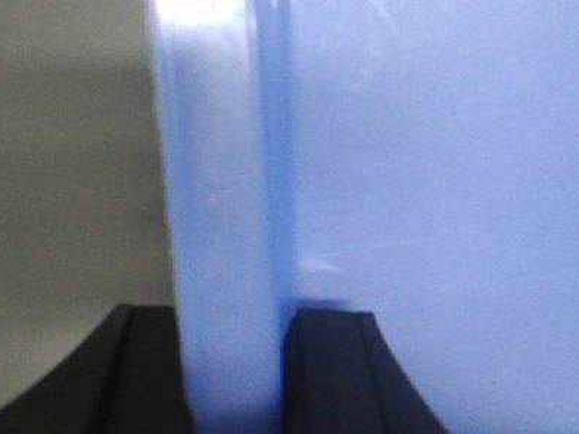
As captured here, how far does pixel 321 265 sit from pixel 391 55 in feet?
0.136

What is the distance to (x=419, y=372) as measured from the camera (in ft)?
0.497

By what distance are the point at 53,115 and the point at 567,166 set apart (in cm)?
89.3

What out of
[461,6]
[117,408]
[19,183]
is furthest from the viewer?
[19,183]

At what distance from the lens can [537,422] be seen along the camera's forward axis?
0.513ft

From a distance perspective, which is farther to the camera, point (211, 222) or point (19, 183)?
point (19, 183)

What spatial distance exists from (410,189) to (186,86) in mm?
63

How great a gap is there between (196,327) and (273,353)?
0.011 m

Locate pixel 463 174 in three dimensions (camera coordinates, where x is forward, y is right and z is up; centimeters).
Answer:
(13.9, 3.2, 0.8)

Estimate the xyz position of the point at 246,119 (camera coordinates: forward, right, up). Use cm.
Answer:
(8.9, -0.5, 1.2)

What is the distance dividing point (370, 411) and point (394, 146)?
0.061 metres

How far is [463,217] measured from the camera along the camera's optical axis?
0.141m

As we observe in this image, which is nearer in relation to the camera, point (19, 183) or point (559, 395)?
point (559, 395)

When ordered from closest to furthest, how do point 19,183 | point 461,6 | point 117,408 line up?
1. point 117,408
2. point 461,6
3. point 19,183

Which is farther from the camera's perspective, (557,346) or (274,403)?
(557,346)

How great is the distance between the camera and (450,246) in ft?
0.465

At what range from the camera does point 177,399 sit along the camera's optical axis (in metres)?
0.091

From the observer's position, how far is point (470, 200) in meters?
0.140

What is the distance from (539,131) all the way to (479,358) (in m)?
0.048

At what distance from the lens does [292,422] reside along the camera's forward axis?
0.302ft

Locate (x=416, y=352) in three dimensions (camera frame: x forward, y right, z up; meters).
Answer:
(0.149, 0.025, -0.027)

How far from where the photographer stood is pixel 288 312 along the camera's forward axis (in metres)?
0.140

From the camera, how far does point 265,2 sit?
13.3 centimetres
